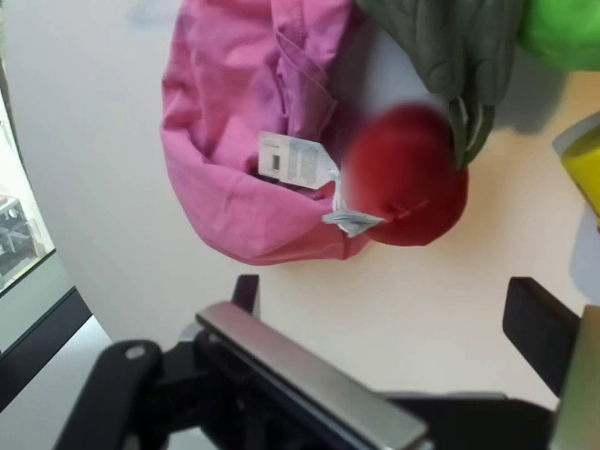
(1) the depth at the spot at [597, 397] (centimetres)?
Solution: approx. 8.5 centimetres
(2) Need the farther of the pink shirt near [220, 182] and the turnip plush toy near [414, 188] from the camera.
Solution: the pink shirt
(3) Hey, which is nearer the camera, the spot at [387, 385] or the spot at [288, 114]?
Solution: the spot at [288, 114]
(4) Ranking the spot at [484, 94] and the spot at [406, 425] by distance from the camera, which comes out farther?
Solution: the spot at [484, 94]
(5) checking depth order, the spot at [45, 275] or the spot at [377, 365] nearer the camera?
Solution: the spot at [377, 365]
